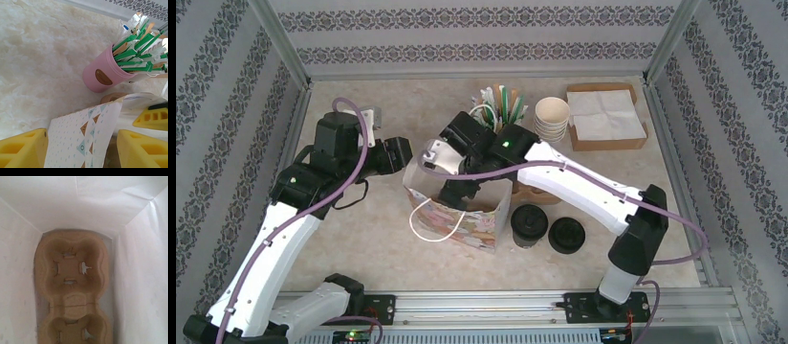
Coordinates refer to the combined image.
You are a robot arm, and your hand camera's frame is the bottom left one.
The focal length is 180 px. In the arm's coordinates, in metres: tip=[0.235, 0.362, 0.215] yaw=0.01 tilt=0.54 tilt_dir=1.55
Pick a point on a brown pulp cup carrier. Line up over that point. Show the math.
Brown pulp cup carrier: pixel (71, 263)
Spot straight below the gripper: (80, 296)
Offset right in the picture ≈ -0.015 m
Offset up in the picture ≈ 0.048 m
Picture right, in the arm's axes = (cos(yaw), sin(yaw)) = (cos(0.01), sin(0.01)) = (1.000, 0.010)
Picture up, in the arm's axes = (-sin(yaw), cos(yaw)) = (-0.010, 1.000)
Move = offset right × picture right + offset up × picture up = -0.015 × (1.000, 0.010) + 0.048 × (-0.010, 1.000) = (-0.015, 0.048) m
Goal = tip + move = (0.235, 0.362) + (-0.015, 0.048) = (0.220, 0.410) m
Distance to move = √((-0.015)² + 0.048²) = 0.050 m
Lined up to begin with (within 0.02 m)? 0.050 ≥ 0.02, so no
